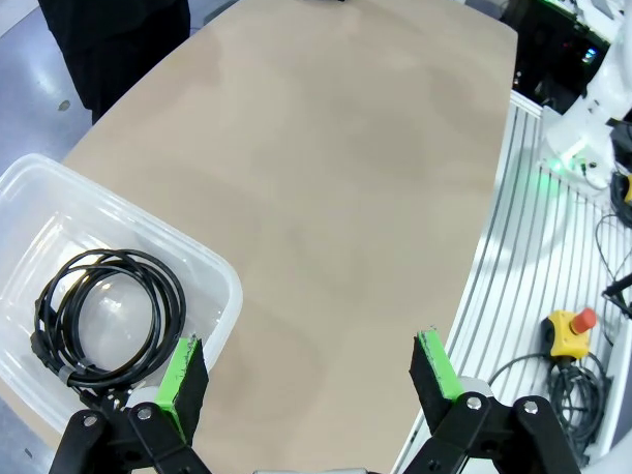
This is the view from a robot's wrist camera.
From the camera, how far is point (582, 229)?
approximately 70.8 centimetres
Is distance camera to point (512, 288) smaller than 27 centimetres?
no
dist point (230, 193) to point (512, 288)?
approximately 52.2 centimetres
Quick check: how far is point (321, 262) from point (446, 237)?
approximately 17.5 centimetres
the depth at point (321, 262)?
approximately 45.1 centimetres
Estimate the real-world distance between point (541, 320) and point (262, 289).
approximately 52.7 centimetres
